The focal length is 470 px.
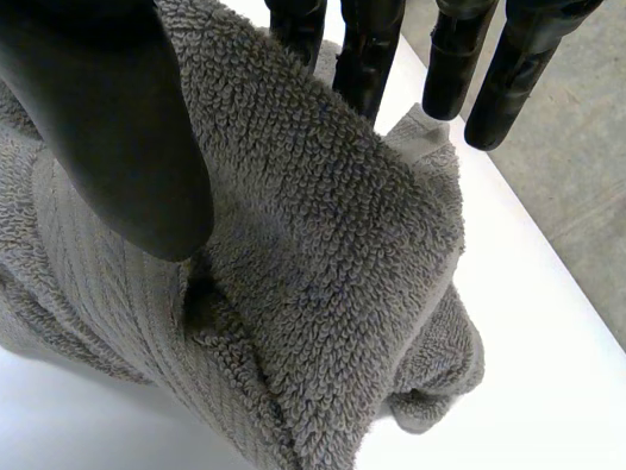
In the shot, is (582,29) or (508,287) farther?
(582,29)

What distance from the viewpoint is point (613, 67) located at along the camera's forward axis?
2.203 ft

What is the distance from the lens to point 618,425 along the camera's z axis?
0.475 meters

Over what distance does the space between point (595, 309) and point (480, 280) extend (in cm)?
26.9

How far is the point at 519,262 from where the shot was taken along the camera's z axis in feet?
1.859

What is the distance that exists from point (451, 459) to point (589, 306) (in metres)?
0.399

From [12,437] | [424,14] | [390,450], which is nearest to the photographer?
[12,437]

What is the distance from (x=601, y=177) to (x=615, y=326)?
0.672 ft

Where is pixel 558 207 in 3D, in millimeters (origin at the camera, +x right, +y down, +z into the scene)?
(361, -40, 697)

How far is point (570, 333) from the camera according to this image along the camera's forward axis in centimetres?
53.3

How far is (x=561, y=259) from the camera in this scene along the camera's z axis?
68.4 centimetres

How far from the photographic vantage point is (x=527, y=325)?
0.485m

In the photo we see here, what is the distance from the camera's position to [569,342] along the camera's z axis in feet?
1.701

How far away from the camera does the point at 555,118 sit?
72.0cm

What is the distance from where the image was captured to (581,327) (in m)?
0.560

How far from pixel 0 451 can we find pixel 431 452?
0.261 metres

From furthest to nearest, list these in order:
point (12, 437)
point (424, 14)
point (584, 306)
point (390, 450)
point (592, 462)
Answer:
point (424, 14), point (584, 306), point (592, 462), point (390, 450), point (12, 437)

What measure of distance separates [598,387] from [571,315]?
3.65 inches

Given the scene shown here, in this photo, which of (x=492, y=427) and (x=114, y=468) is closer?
(x=114, y=468)

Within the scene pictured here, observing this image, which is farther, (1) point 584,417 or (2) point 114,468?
(1) point 584,417

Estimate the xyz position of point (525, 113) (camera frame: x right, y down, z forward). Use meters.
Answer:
(0.335, -0.192, 0.753)

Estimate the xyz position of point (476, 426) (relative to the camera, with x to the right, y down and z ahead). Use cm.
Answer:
(12.7, 14.9, 36.2)

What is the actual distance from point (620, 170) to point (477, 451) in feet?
1.601
